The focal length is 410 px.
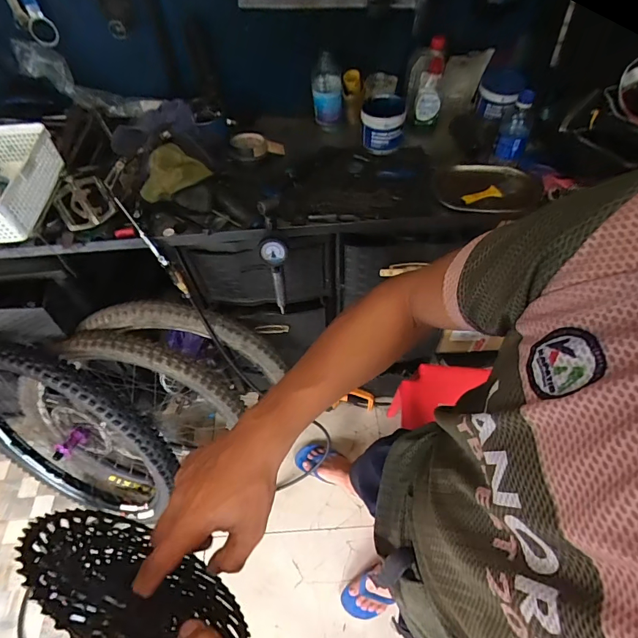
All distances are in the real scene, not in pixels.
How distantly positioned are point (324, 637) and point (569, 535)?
121.9 cm

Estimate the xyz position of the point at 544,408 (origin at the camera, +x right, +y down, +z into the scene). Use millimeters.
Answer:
(130, 51, 236)

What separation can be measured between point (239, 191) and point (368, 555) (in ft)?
3.626

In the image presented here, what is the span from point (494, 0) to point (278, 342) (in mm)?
988

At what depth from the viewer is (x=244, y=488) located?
1.144ft

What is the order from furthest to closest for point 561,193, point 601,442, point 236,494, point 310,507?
point 310,507
point 561,193
point 236,494
point 601,442

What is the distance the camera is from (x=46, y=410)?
1159mm

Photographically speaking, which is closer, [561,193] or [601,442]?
[601,442]

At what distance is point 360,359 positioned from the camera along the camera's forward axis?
40.4 centimetres

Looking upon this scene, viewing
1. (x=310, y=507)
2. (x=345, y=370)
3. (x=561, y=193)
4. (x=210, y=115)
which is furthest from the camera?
(x=310, y=507)

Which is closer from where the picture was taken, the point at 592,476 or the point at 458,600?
the point at 592,476

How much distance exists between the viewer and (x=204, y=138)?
36.40 inches

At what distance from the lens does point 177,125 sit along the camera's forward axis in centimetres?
95.0

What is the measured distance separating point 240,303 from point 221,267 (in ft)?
0.457

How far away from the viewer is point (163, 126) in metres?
0.955

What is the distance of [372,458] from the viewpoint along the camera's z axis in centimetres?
70.5

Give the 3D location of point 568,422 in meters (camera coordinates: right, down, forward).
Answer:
(0.137, 0.057, 0.225)

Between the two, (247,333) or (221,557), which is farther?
(247,333)

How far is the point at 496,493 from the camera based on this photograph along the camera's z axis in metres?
0.277

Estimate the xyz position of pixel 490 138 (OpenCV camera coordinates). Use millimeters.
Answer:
(424, -446, 1011)

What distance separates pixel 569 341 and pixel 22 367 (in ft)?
3.486

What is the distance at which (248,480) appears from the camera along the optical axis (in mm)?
351

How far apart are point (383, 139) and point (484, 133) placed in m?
0.272
